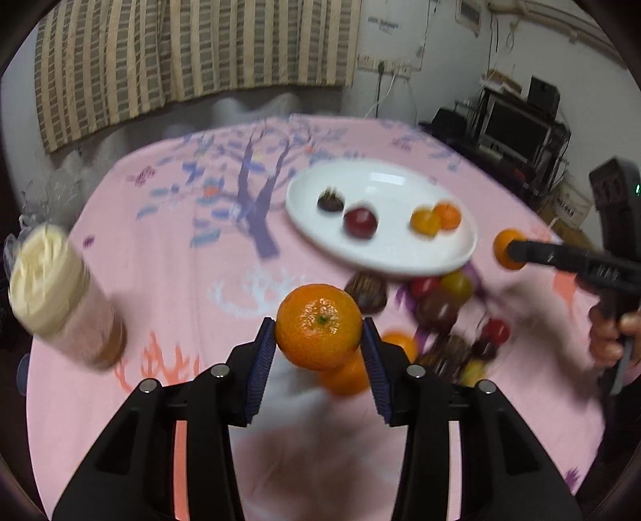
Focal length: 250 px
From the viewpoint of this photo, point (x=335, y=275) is 0.25 m away.
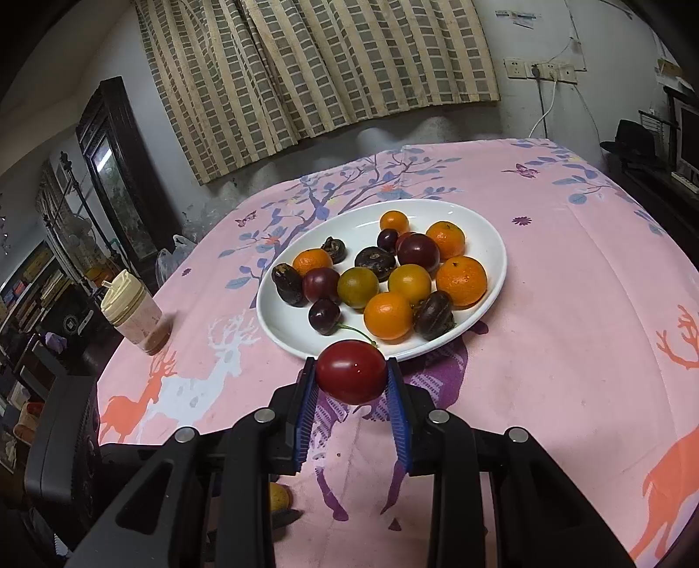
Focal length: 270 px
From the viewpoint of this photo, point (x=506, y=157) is 0.44 m away.
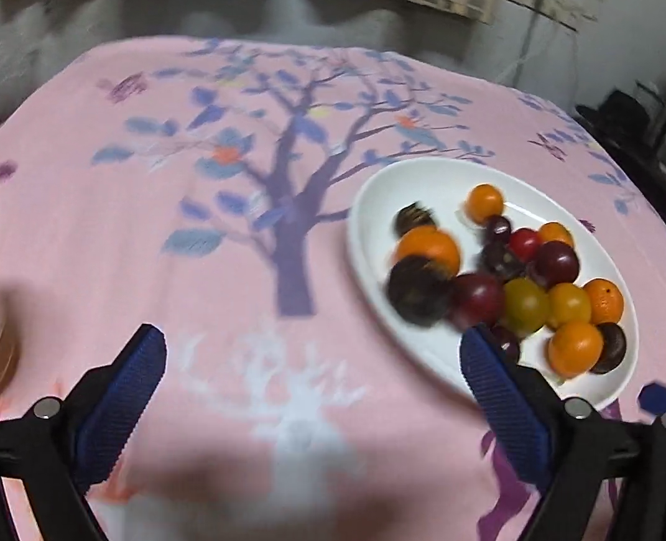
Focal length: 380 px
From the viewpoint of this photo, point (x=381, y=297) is 0.21 m away.
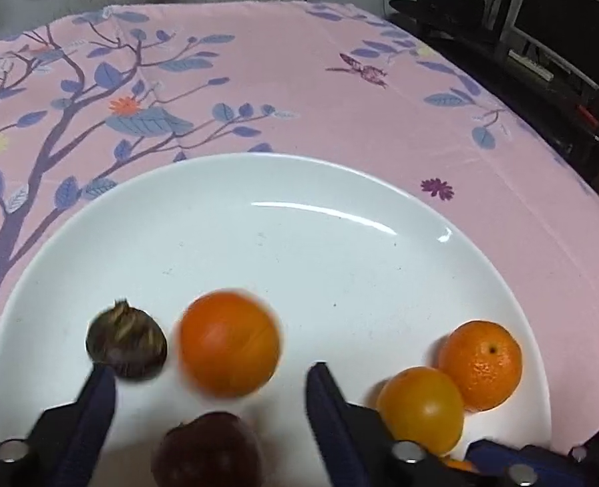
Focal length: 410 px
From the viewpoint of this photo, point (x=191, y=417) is 0.16 m away.
